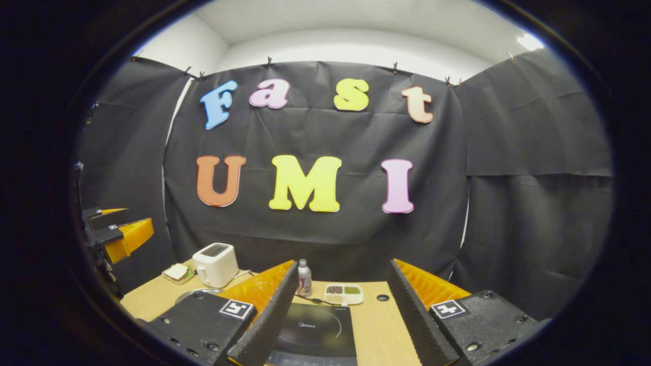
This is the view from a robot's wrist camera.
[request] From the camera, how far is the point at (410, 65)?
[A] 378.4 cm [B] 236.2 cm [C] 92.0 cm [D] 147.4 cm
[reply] C
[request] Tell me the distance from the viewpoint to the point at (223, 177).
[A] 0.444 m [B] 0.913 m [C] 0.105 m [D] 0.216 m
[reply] B
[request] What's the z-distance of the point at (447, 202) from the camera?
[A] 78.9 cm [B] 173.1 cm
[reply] A
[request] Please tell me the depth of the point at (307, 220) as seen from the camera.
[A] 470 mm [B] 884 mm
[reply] B
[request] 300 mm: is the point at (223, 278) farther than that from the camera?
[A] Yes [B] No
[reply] A
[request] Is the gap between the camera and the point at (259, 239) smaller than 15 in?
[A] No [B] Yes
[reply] A
